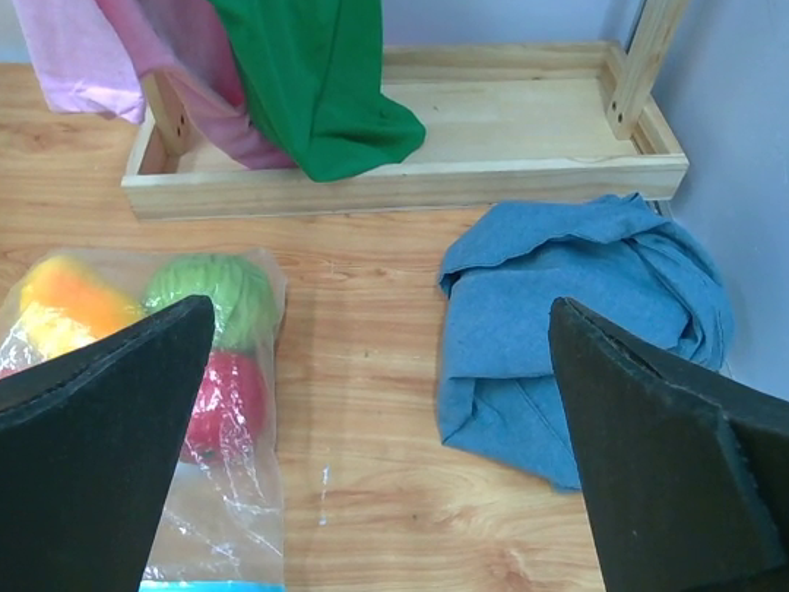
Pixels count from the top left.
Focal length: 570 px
### Need the left-right offset of the cloth at x=607, y=255 wrt the fingertips.
right by 17.3 centimeters

### How far forward until the jaws are level with the cloth at x=607, y=255?
20.9 centimeters

